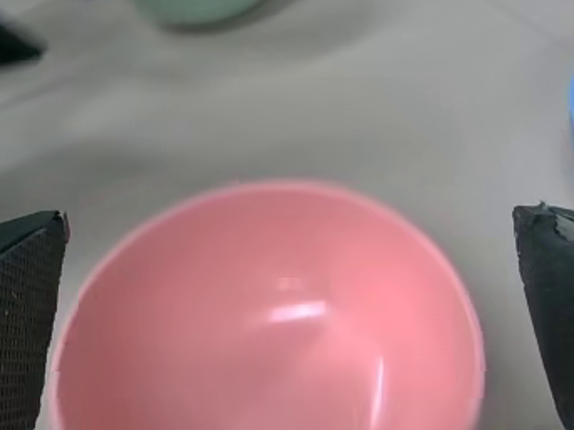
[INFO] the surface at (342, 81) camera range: 14.6 inches
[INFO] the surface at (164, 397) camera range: 9.4 inches
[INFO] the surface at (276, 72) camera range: 15.0 inches
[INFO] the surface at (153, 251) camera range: 9.4 inches
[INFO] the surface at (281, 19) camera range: 16.5 inches
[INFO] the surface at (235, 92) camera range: 14.7 inches
